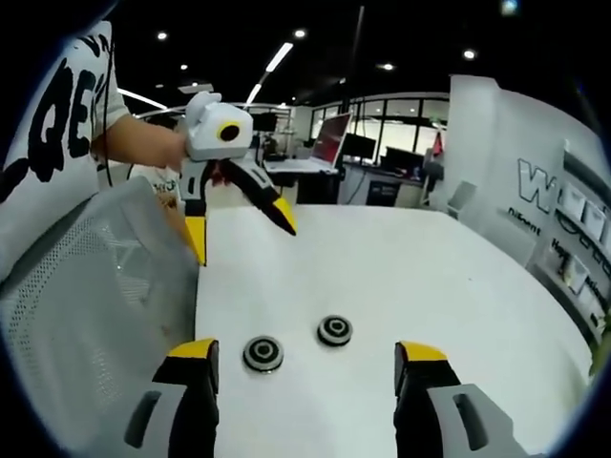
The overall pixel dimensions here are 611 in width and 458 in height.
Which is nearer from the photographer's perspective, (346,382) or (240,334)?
(346,382)

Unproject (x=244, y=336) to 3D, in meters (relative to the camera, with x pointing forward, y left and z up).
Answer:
(0.219, 0.076, -0.113)

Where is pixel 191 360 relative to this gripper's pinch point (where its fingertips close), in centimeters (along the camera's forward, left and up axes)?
(-4.7, 6.4, 0.1)

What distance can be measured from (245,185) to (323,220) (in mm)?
356

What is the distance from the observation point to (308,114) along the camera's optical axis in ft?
13.074

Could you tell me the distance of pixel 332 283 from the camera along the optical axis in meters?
0.330

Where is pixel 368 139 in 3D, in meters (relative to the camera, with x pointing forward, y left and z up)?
(2.436, -0.848, 1.430)

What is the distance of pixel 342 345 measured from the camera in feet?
0.721

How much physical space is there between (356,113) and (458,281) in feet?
14.850

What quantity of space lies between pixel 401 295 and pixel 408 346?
0.822 feet

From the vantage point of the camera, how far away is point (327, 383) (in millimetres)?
180

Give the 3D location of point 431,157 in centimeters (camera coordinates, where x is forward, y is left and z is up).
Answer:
(203.7, -155.7, 107.9)

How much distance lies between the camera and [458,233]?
0.700 m

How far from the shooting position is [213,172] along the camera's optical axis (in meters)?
0.242

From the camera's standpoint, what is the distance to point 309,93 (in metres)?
3.553

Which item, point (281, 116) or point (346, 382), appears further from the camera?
point (281, 116)

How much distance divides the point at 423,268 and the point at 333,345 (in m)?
0.313

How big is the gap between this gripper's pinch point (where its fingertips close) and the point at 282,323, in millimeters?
133

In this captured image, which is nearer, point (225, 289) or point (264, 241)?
point (225, 289)

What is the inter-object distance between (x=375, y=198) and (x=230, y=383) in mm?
2186

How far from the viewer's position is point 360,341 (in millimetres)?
234

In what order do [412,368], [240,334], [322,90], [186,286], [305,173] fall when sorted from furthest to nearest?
[322,90] → [305,173] → [186,286] → [240,334] → [412,368]

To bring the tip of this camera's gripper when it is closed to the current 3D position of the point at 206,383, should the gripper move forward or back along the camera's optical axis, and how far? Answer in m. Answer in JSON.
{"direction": "back", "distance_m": 0.058}

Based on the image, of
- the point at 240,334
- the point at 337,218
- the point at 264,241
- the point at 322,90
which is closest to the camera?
the point at 240,334

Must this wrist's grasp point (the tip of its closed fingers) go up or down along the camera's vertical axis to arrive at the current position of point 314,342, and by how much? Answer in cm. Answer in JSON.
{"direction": "down", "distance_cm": 5.9}

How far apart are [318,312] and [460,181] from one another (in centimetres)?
228.8

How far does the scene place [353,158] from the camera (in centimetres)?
246.6
